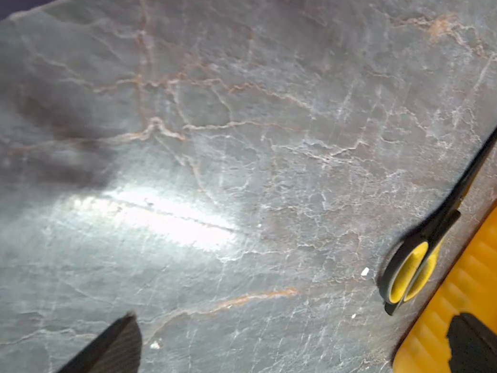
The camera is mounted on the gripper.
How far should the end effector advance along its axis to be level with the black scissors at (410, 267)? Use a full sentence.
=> In the gripper's forward direction, the gap from the tips to the black scissors at (410, 267) measures 12.2 cm.
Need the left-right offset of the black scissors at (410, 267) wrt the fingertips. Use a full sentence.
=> Lining my fingers up with the black scissors at (410, 267) takes a sideways move of 9.1 cm to the right.
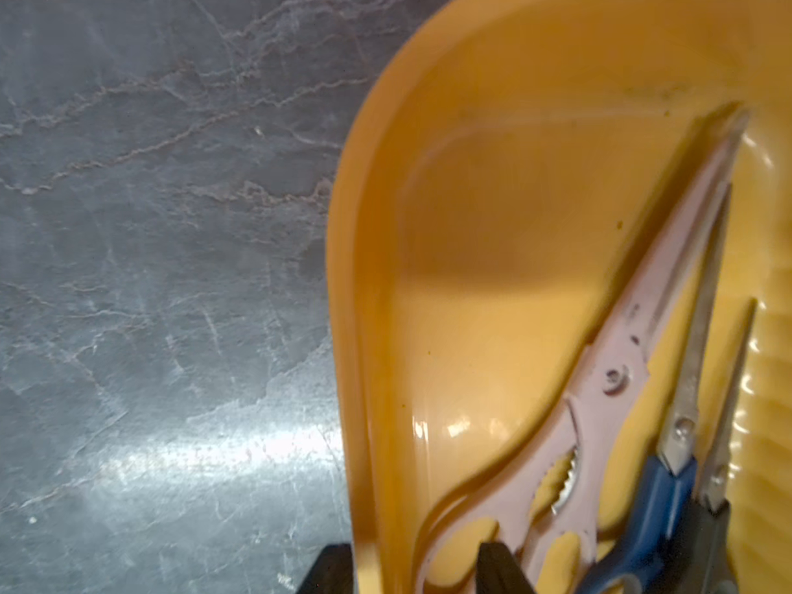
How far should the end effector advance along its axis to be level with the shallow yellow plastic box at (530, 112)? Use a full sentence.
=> In the gripper's forward direction, the gap from the tips to the shallow yellow plastic box measures 9.0 cm.
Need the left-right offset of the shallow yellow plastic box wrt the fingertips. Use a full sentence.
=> Lining my fingers up with the shallow yellow plastic box takes a sideways move of 3.8 cm to the right.
